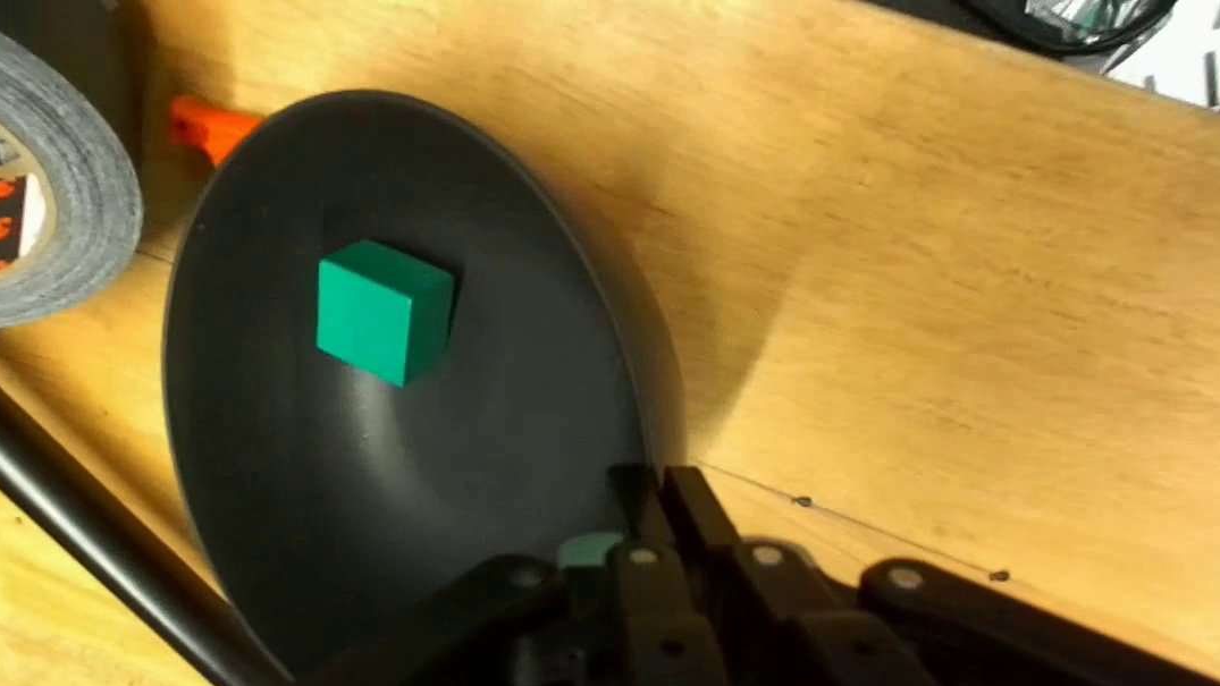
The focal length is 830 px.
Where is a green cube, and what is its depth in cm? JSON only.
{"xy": [369, 318], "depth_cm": 23.3}
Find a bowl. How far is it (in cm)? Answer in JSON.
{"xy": [506, 431], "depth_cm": 24.8}
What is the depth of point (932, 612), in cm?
11.3
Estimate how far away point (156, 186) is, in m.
0.30
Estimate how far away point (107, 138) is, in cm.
23.8
